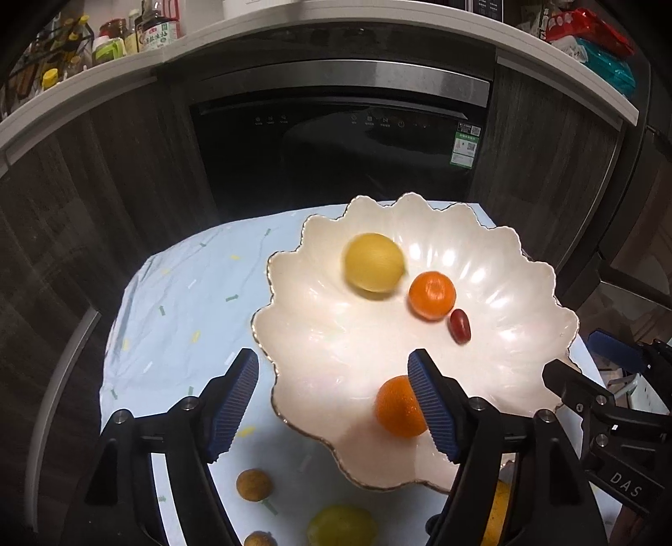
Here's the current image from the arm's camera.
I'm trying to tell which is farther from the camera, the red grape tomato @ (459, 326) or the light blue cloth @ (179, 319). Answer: light blue cloth
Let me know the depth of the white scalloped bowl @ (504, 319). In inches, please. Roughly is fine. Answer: 9
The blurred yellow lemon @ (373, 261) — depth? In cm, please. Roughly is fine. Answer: 23
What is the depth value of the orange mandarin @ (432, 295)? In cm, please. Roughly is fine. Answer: 22
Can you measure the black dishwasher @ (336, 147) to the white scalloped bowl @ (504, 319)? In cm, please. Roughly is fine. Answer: 40
